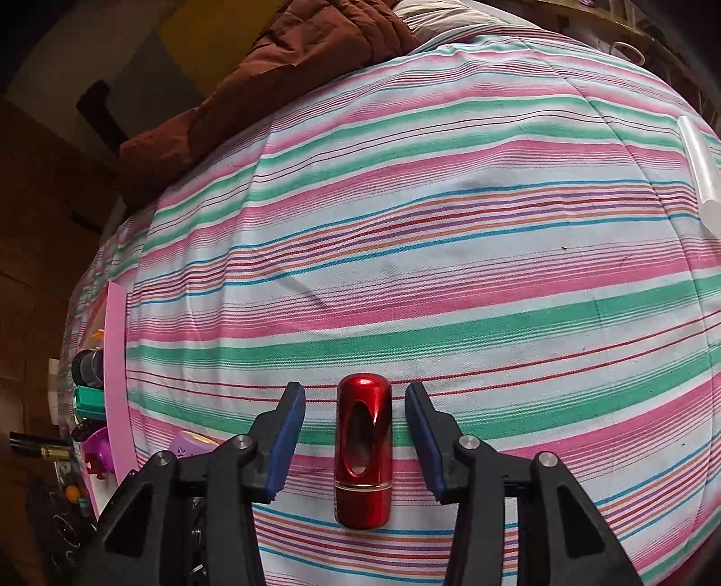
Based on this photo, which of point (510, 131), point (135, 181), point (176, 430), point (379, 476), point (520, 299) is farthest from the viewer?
point (135, 181)

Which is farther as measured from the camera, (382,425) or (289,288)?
(289,288)

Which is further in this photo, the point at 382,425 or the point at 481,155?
the point at 481,155

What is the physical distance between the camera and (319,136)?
0.209 meters

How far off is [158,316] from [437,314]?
24.9 centimetres

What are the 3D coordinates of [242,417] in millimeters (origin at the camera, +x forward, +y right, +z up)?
(155, -70, -65)

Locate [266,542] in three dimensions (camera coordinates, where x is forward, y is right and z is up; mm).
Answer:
(123, -55, -142)

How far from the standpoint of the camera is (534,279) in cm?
11.8

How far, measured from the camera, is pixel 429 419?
90 mm

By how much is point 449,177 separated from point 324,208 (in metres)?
0.086

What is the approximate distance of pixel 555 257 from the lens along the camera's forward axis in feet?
0.379

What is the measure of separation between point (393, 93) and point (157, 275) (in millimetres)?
305

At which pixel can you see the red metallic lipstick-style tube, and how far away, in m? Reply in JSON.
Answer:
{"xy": [363, 451], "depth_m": 0.102}

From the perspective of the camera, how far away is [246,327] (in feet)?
0.572

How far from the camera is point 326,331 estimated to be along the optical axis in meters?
0.153

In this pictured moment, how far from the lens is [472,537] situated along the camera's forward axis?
0.134ft

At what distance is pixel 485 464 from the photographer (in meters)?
0.064
